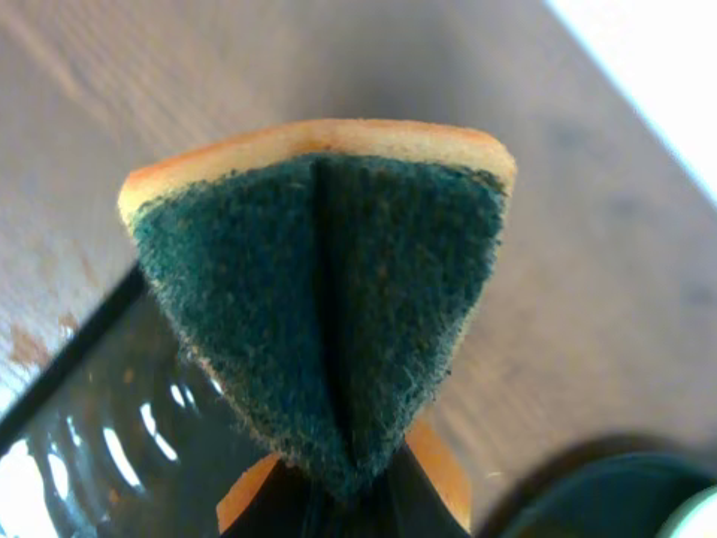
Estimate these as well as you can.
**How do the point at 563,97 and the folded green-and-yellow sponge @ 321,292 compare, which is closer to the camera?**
the folded green-and-yellow sponge @ 321,292

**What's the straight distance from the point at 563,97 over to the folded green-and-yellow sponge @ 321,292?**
415 millimeters

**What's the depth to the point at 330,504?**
69 millimeters

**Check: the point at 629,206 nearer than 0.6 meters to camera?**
yes

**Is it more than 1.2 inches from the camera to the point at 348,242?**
yes

